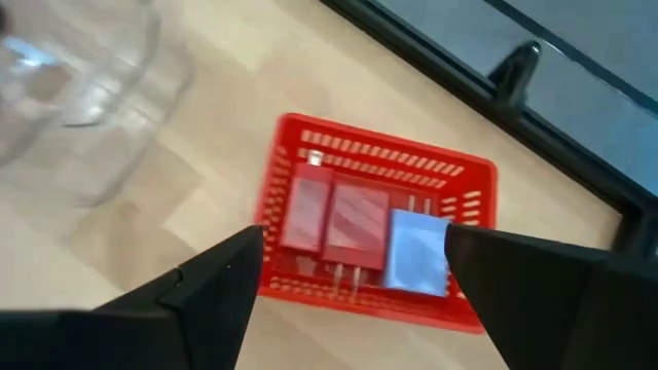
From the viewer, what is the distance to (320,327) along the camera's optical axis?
0.781 ft

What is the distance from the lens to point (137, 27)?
276 mm

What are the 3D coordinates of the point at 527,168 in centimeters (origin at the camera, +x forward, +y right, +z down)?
(29.9, 18.1, -1.4)

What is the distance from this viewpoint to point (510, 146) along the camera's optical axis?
30.2cm

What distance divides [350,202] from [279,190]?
5.0 centimetres

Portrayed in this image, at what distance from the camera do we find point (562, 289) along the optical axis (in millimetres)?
62

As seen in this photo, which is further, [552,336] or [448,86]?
[448,86]

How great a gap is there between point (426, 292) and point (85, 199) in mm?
248

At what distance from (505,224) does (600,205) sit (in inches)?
3.97

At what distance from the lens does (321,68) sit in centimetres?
29.3

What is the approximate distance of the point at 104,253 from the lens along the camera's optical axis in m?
0.229

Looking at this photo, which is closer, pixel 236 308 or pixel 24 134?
pixel 236 308

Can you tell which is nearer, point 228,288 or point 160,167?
point 228,288

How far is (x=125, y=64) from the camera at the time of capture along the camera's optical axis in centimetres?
26.7

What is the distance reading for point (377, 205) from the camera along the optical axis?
23.9cm

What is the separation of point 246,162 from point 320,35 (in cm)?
13.7

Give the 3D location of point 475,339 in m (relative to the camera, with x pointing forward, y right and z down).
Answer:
(0.253, 0.113, 0.119)

